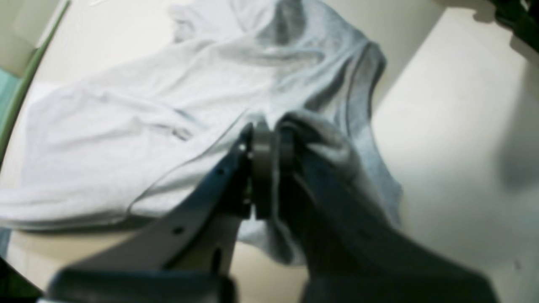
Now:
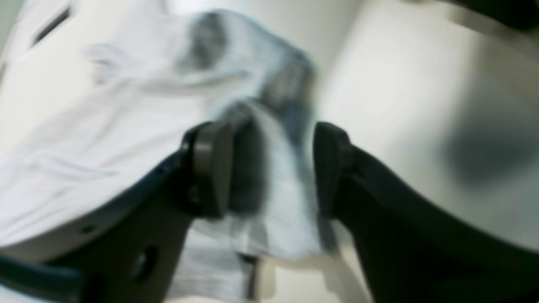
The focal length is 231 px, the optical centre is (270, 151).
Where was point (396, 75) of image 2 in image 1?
[451, 81]
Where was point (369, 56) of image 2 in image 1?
[430, 60]
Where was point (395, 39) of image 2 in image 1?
[456, 50]
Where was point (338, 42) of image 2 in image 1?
[404, 42]
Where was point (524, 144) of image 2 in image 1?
out of view
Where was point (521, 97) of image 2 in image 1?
out of view
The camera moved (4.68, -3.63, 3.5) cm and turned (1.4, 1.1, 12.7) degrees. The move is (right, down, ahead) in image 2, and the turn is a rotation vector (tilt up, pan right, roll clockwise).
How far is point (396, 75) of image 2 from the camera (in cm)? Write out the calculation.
Same point in image 1: (451, 81)
Lens distortion: small
With the camera's turn undone = (451, 81) rotated by (-1.4, -1.1, -12.7) degrees = (424, 51)
Parallax in x = 424 - 396 = 28 px
Pixels from centre = 424 - 270 = 154 px
Depth = (focal length * move right - pixels from centre * move ahead) / parallax = (231 * 4.68 - 154 * 3.5) / 28 = (1081.08 - 539) / 28 = 542.08 / 28 = 19.4 cm
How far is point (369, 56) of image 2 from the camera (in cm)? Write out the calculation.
Same point in image 1: (430, 60)
Lens distortion: small
With the camera's turn undone = (430, 60) rotated by (-1.4, -1.1, -12.7) degrees = (399, 36)
Parallax in x = 399 - 369 = 30 px
Pixels from centre = 399 - 270 = 129 px
Depth = (focal length * move right - pixels from centre * move ahead) / parallax = (231 * 4.68 - 129 * 3.5) / 30 = (1081.08 - 451.5) / 30 = 629.58 / 30 = 21.0 cm
